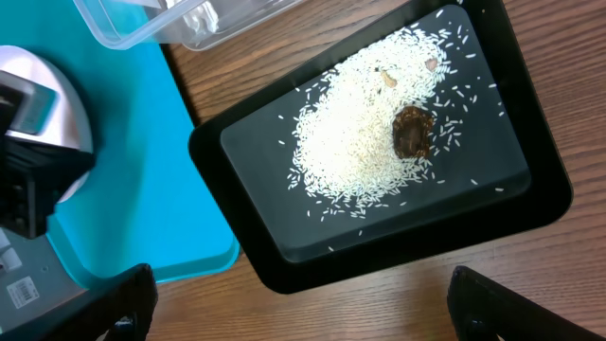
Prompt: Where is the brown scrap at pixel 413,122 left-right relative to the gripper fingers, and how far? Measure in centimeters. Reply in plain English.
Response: The left/right gap between the gripper fingers and the brown scrap at pixel 413,122 measures 8.9 centimeters to the right.

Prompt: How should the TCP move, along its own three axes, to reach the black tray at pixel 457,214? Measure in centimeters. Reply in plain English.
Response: The fingertips will meet the black tray at pixel 457,214 after a gripper-frame move of 13.9 centimeters to the right, 7.9 centimeters down and 16.1 centimeters forward.

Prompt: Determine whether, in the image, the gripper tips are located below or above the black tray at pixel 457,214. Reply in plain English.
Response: In the image, the gripper tips are below the black tray at pixel 457,214.

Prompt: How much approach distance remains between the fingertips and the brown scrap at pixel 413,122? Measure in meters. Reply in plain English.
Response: To be level with the brown scrap at pixel 413,122, the gripper must still advance 0.168 meters.

